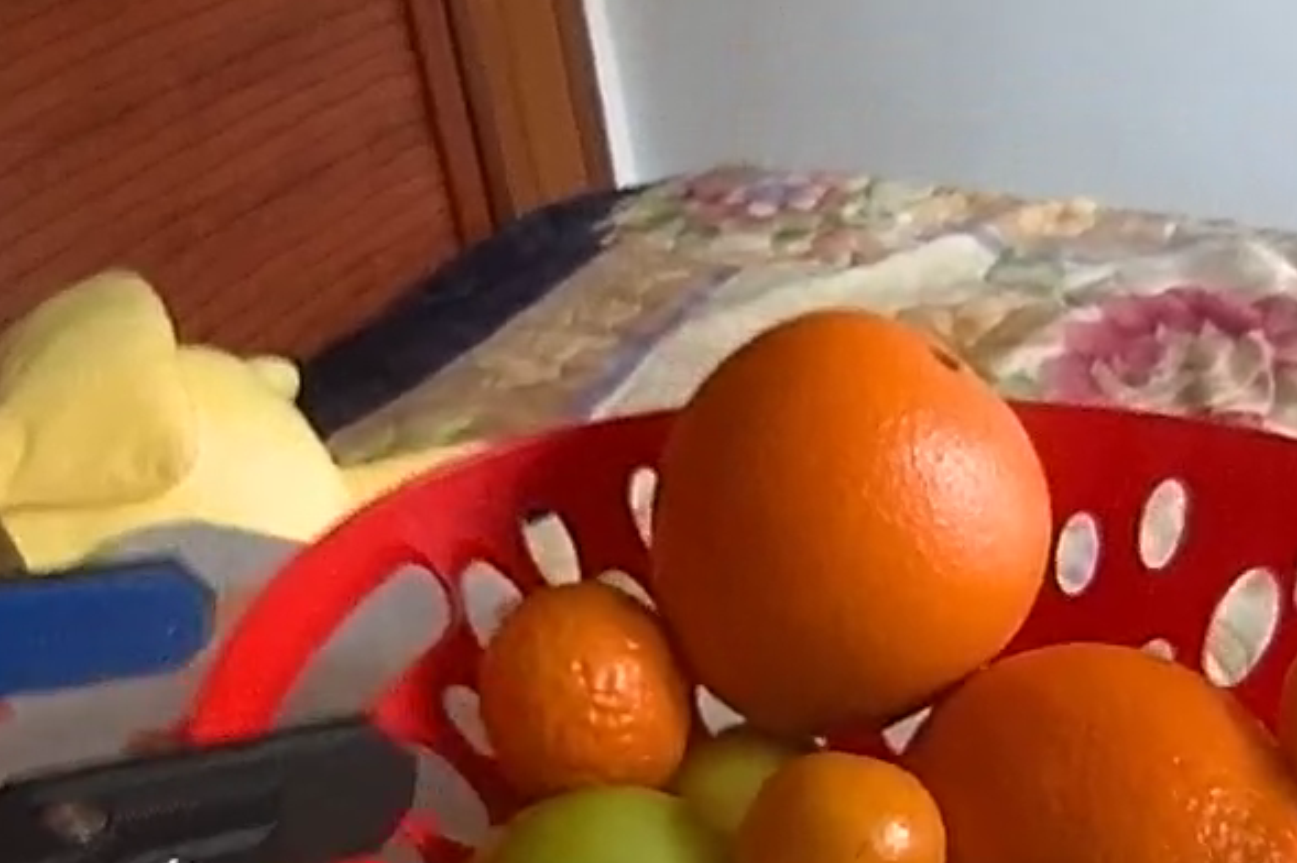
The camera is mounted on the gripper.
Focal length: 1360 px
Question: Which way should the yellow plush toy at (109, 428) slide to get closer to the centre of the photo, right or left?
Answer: right

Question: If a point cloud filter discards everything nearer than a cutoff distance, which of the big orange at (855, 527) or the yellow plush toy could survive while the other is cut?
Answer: the yellow plush toy

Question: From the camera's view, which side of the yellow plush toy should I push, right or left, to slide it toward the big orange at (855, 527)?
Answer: left

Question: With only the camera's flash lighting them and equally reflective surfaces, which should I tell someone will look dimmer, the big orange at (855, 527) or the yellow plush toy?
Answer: the yellow plush toy

